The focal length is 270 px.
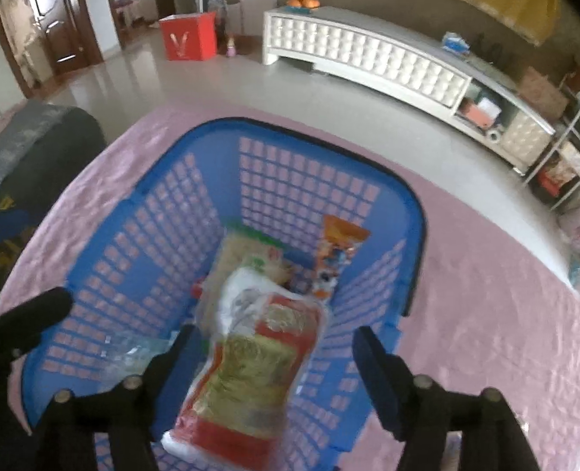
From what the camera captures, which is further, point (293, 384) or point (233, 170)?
point (233, 170)

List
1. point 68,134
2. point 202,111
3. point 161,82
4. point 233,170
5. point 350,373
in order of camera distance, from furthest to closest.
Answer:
point 161,82
point 68,134
point 202,111
point 233,170
point 350,373

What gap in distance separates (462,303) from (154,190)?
0.319 meters

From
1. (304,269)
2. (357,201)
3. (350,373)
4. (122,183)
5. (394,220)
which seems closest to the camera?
(350,373)

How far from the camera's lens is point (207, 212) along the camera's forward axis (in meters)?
0.227

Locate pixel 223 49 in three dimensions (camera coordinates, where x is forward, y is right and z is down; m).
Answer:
(1.470, -0.441, -1.327)

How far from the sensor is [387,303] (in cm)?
12.3

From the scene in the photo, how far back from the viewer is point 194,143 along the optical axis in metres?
0.175

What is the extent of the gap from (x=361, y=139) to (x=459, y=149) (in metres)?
0.579

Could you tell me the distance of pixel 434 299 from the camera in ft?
0.815

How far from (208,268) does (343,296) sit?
0.429 ft

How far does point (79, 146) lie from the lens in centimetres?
46.6

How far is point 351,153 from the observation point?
0.547 ft

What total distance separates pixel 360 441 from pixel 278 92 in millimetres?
1390

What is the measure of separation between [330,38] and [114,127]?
1.221 m

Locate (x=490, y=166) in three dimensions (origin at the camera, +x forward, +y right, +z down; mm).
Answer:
(1090, 1087, -401)

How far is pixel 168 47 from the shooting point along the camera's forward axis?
134.8 cm

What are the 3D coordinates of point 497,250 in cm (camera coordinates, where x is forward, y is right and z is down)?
(28.9, 29.6, 1.4)

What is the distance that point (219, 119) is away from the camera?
180 mm

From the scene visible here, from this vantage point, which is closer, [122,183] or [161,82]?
[122,183]

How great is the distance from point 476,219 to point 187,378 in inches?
15.45

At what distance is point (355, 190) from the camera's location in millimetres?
179

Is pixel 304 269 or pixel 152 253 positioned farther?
pixel 304 269
